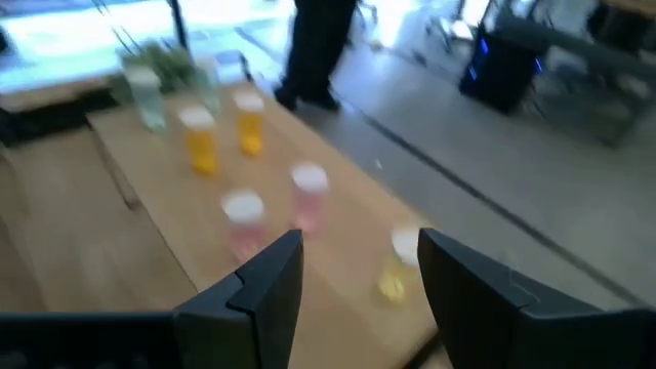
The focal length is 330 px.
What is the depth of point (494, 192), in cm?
188.2
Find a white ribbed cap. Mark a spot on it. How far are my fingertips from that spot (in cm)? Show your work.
Where the fingertips would meet: pixel (366, 241), depth ≈ 10.9 cm
White ribbed cap: pixel (197, 118), depth ≈ 28.7 cm
Forward = object depth − fingertip depth = 28.7 − 10.9 = 17.8 cm
Right of the fingertips ≈ -13.0 cm
Down from the fingertips ≈ -7.6 cm
Straight-line distance = √(forward² + right² + down²) = √(17.8² + (-13.0)² + (-7.6)²) = 23.3 cm
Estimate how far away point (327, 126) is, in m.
2.16
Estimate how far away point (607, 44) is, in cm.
251.0
